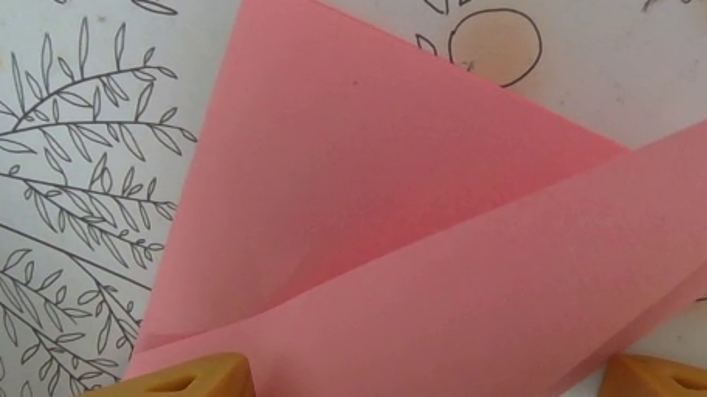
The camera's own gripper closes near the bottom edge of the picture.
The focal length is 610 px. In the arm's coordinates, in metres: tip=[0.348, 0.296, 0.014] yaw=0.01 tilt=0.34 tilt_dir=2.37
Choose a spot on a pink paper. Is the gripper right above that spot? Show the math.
Pink paper: at (420, 250)
Where the gripper would land: (434, 382)
Offset right in the image ≈ -0.003 m
Offset up in the image ≈ 0.021 m
Image right, in the arm's axes = (cos(yaw), sin(yaw)) = (cos(0.01), sin(0.01)) = (1.000, 0.010)
Image up, in the arm's axes = (-sin(yaw), cos(yaw)) = (-0.010, 1.000)
Move = offset right × image right + offset up × image up = -0.003 × (1.000, 0.010) + 0.021 × (-0.010, 1.000) = (-0.003, 0.021) m
Target = tip + move = (0.348, 0.296) + (-0.003, 0.021) = (0.345, 0.317) m
Length of the move = √((-0.003)² + 0.021²) = 0.021 m
Lined up (within 0.02 m)? 0.021 ≥ 0.02, so no
